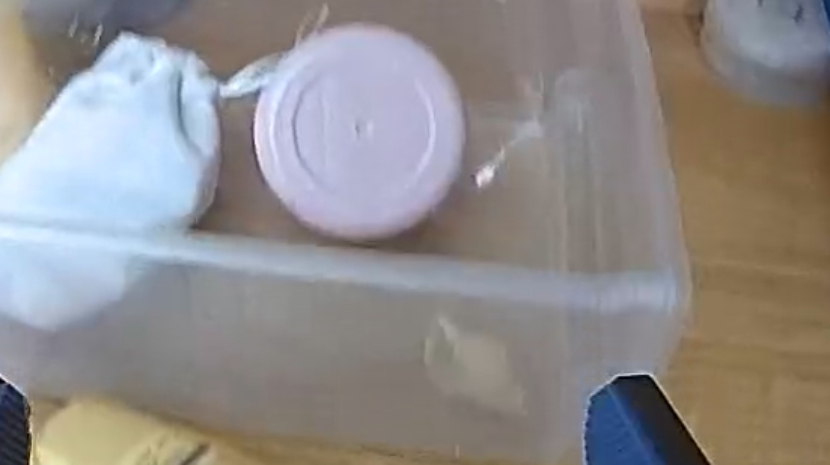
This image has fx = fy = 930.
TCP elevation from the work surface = 3.8 in
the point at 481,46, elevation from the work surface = 1.2 in
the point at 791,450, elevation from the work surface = 0.0 in
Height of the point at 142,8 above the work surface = 1.4 in
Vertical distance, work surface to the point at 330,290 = 2.7 in
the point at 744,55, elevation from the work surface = 0.8 in
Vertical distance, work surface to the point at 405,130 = 1.8 in
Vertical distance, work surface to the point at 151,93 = 2.0 in
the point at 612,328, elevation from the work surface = 2.6 in
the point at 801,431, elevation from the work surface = 0.0 in
